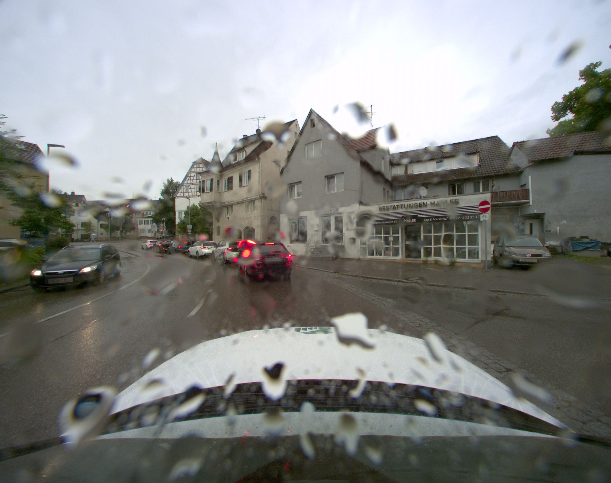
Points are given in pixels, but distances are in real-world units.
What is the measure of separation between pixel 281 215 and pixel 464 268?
1395 cm

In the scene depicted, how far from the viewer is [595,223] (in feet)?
53.7

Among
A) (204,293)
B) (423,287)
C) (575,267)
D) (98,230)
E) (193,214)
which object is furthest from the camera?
(98,230)

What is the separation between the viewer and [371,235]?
14888 millimetres

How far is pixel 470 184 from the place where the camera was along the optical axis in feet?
68.2

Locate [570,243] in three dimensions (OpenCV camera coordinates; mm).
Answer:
(17245, 247, 15114)

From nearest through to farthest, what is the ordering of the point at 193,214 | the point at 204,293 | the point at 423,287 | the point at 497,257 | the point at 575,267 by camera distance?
the point at 204,293 < the point at 423,287 < the point at 575,267 < the point at 497,257 < the point at 193,214

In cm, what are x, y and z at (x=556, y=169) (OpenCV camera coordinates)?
(1873, -531, 1732)

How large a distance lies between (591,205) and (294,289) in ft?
74.4

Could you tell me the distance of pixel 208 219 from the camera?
36.5 metres

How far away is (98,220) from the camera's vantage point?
6551cm

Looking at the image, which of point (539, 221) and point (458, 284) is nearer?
point (458, 284)

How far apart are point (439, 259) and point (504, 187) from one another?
13.2 meters

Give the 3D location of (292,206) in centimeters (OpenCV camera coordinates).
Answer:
(-144, -280, 1948)

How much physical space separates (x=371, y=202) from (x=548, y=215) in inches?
534

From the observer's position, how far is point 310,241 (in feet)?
58.9

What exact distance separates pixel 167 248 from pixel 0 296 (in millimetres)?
21818

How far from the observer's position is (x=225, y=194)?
25.7m

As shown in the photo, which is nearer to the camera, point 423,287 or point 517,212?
point 423,287

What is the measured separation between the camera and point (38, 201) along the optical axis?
482 inches

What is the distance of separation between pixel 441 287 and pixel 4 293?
14732mm

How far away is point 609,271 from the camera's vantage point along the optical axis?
9.98m

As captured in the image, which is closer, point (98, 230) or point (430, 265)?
point (430, 265)
